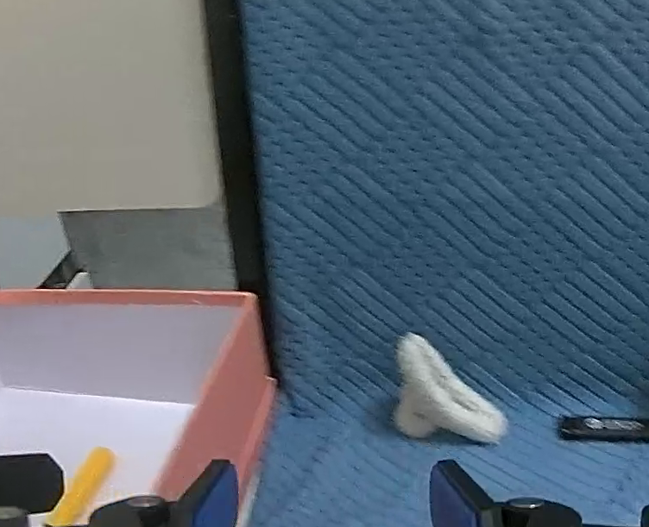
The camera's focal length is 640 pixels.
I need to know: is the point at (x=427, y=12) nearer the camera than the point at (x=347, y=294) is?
Yep.
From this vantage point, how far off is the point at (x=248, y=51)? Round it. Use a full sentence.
Measured from the camera, the point at (x=248, y=51) is 43cm away.
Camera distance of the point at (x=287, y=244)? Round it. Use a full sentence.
The camera depth at the point at (x=287, y=244) is 48cm.
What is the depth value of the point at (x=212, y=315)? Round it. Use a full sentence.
The point at (x=212, y=315) appears at a camera distance of 50cm.
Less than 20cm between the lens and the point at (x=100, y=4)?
Nope.
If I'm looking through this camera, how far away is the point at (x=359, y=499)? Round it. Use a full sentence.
The camera sees the point at (x=359, y=499) at a depth of 45cm.
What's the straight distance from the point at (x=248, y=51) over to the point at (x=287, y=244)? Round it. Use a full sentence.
Taking depth into account, the point at (x=248, y=51) and the point at (x=287, y=244) are 15cm apart.
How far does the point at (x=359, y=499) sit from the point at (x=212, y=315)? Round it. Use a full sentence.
From the point at (x=212, y=315) to the point at (x=359, y=499) it is 18cm.
